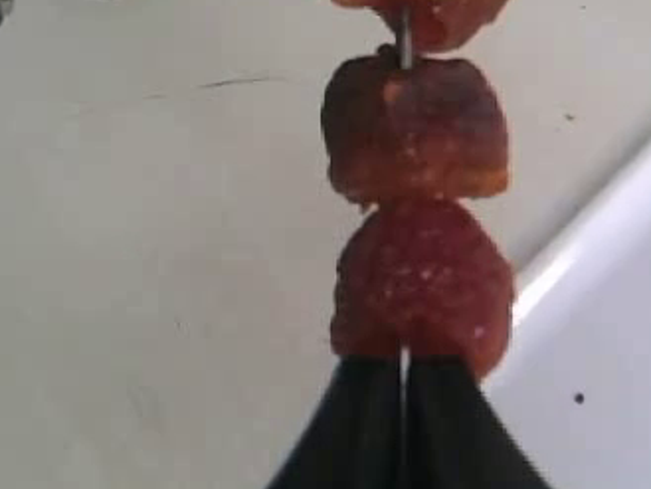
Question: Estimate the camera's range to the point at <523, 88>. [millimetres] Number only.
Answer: 388

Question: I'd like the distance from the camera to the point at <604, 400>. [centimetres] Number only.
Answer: 29.3

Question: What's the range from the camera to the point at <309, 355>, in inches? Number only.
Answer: 14.7

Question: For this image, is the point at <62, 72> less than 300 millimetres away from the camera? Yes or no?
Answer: no

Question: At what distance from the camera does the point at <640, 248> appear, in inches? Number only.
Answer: 12.4

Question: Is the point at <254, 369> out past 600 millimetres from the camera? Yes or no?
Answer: no

